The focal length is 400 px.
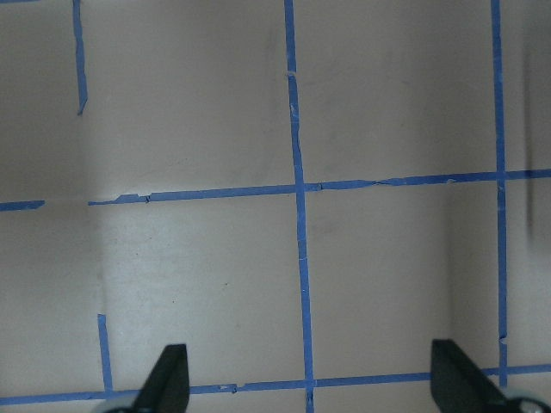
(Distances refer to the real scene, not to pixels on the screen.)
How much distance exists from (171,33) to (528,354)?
57.2 cm

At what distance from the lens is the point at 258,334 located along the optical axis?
0.48 m

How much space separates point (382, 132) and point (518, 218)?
192mm

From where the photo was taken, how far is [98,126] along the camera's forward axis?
0.47m

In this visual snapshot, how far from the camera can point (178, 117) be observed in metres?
0.47

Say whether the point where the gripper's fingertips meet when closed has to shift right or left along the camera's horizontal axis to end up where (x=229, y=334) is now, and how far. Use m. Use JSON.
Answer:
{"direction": "left", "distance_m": 0.070}

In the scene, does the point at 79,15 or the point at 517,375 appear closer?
the point at 79,15

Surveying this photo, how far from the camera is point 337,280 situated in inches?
18.88

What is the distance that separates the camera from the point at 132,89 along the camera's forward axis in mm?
463

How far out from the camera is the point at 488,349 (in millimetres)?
485

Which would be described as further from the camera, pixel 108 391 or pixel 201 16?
pixel 108 391

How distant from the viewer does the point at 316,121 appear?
46.6 centimetres

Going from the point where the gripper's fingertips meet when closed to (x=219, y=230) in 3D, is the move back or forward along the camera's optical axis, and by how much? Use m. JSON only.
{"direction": "forward", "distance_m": 0.315}

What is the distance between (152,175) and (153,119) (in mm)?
66

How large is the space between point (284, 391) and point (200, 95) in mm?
369

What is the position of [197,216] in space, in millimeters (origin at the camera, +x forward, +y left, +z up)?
(474, 94, -12)

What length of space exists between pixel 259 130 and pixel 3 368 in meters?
0.43

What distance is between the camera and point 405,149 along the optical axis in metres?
0.47

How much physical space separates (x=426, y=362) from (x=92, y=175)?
0.46m

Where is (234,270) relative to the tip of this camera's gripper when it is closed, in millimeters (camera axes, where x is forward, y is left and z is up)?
(319, 63, -19)

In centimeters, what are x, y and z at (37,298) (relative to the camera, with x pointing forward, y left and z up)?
(48.1, 28.9, -11.2)

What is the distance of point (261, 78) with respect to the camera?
463mm

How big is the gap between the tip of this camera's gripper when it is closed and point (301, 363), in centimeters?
35.3

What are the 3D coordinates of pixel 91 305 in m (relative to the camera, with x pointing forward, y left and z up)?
(0.482, 0.223, -0.119)
